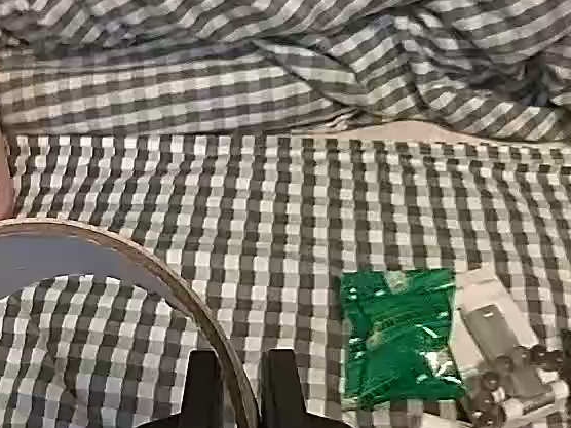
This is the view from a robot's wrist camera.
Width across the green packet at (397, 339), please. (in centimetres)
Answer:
6.1 cm
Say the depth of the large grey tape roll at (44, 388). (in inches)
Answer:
13.5 in
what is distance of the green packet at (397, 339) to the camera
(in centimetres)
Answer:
34.0 cm
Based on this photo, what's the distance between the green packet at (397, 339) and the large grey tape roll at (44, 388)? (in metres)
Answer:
0.202 m
